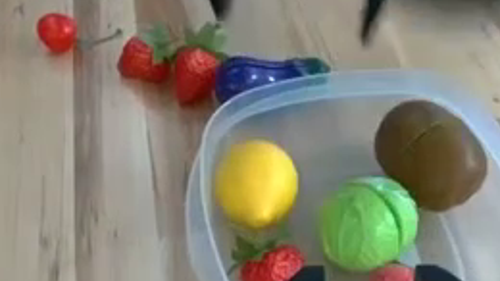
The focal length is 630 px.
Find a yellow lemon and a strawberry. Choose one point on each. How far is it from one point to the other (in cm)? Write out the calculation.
Yellow lemon: pixel (254, 174), depth ≈ 32.9 cm
Strawberry: pixel (199, 58), depth ≈ 39.5 cm
Difference in the image plane ≈ 8.5 cm
Depth difference = 39.5 - 32.9 = 6.6 cm
Distance = √(difference in the image plane² + depth difference²) = √(8.5² + 6.6²) = 10.8 cm
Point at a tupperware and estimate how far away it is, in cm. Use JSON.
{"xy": [318, 114], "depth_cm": 41.1}
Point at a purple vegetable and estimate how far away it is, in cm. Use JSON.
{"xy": [245, 74], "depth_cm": 38.9}
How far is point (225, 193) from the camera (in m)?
0.33
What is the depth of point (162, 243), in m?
0.34
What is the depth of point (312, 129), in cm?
40.3
